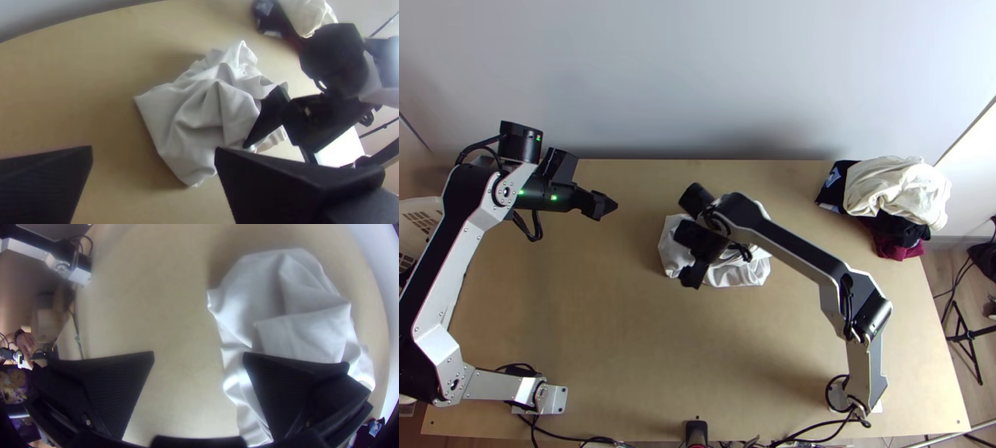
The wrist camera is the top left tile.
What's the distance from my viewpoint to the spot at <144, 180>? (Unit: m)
Roughly 0.345 metres.

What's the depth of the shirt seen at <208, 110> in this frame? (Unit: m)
Roughly 0.348 metres.

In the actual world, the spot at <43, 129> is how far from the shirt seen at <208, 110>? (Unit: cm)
Roughly 26.3 centimetres.

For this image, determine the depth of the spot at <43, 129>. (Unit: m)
Roughly 0.294 metres.

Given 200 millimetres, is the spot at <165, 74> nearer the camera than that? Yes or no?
No.

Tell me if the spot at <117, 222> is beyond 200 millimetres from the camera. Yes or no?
Yes.

